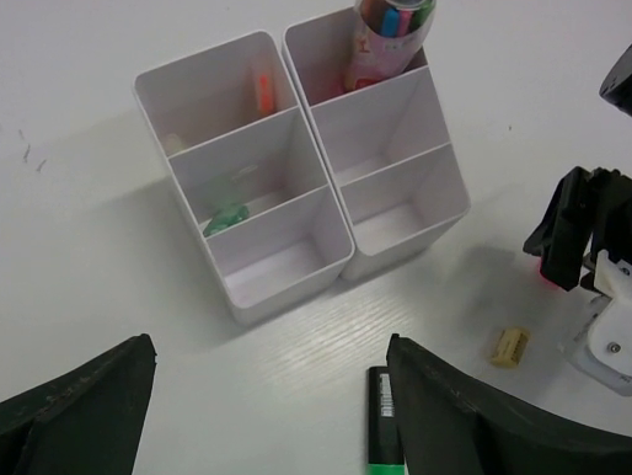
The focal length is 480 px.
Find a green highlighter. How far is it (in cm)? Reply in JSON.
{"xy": [386, 452], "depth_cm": 35.4}
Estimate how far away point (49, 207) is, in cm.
40.1
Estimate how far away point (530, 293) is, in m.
0.414
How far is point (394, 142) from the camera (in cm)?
41.3
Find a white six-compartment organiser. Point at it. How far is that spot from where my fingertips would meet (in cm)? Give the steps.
Where the fingertips would meet: pixel (269, 347), depth ≈ 14.9 cm
White six-compartment organiser: pixel (391, 187), depth ≈ 37.5 cm
Forward = object depth − fingertip depth = 37.5 − 14.9 = 22.6 cm
Right of the fingertips ≈ 8.5 cm
Down from the fingertips ≈ -9.6 cm
Straight-line distance = √(forward² + right² + down²) = √(22.6² + 8.5² + (-9.6)²) = 26.0 cm
